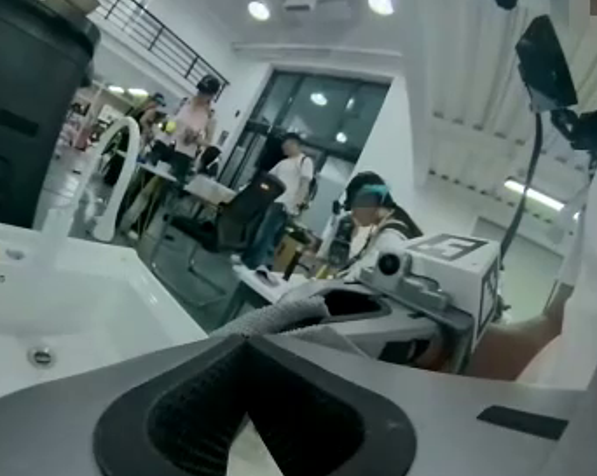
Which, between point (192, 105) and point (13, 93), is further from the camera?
point (192, 105)

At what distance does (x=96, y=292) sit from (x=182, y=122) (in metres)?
1.843

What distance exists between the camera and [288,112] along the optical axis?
202.85 inches

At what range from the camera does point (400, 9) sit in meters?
1.393

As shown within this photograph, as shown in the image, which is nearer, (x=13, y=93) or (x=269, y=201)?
(x=13, y=93)

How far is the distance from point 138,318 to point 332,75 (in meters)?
5.574

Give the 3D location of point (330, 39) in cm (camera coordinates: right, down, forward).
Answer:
(73.9, -359.0, 417.3)

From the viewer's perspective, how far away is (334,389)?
7.4 cm

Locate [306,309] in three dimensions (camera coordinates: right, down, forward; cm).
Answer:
(0.5, 4.2, 15.6)

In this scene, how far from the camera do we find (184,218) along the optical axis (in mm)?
1650

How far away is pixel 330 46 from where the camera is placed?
429.8 cm

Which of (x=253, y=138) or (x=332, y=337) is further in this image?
(x=253, y=138)

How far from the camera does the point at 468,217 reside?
3.652 m

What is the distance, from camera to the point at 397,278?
7.90 inches

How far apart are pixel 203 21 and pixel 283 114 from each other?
2543mm

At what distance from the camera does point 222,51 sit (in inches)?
190.16

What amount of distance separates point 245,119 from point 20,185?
17.759 feet
